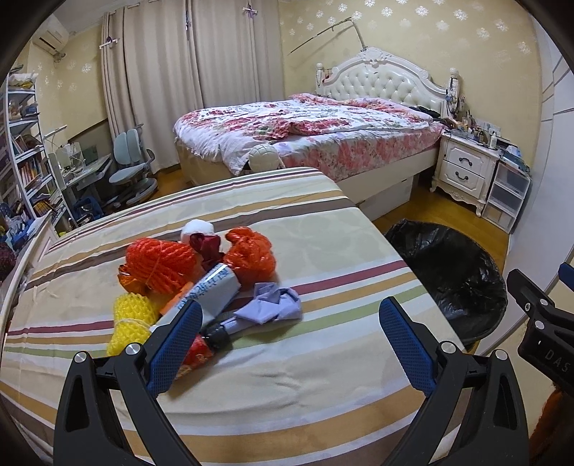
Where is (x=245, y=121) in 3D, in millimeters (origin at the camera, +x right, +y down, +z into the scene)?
(-225, -611, 990)

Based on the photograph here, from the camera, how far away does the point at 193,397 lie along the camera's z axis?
12.8cm

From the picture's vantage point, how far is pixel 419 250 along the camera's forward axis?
0.386 meters

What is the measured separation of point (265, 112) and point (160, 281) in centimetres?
148.5

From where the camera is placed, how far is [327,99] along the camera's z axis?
77.18 inches

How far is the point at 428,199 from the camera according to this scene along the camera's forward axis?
152.8cm

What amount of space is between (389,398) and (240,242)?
19.0cm

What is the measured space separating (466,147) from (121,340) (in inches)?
77.90

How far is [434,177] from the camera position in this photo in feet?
5.052

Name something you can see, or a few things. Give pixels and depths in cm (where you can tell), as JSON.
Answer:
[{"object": "white nightstand", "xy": [466, 169], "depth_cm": 123.6}, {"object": "bed", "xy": [309, 133], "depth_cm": 75.6}, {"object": "tufted white headboard", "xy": [384, 81], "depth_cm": 171.0}, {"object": "bookshelf", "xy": [25, 151]}, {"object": "swivel chair", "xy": [131, 169], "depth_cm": 177.6}, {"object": "study desk", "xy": [86, 169]}]

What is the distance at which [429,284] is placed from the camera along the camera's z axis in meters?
0.394

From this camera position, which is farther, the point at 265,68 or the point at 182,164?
the point at 265,68

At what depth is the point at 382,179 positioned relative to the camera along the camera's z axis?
1101 millimetres

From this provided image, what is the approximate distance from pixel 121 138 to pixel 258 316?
8.531 feet

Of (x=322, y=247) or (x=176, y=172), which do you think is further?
(x=176, y=172)

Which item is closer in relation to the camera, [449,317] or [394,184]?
[449,317]

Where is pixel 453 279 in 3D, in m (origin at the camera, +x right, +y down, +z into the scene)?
(0.347, 0.081, 0.366)

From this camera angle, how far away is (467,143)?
1.130 metres
